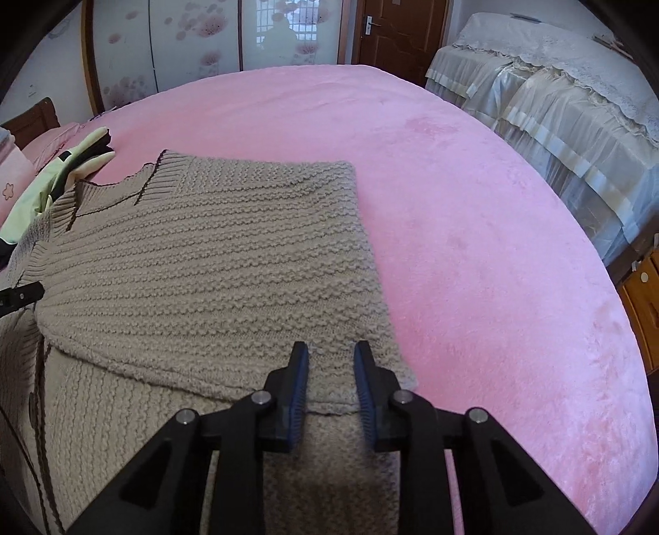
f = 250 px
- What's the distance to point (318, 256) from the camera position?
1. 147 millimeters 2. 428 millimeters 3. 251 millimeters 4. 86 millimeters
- 1
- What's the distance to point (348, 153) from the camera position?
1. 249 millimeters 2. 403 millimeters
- 1
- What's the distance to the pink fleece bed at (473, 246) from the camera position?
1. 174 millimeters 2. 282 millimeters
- 1
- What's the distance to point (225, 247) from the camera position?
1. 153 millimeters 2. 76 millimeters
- 1
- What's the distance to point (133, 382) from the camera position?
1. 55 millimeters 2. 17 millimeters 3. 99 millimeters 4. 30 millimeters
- 3
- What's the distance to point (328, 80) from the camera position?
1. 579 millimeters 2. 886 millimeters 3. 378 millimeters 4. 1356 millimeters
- 1
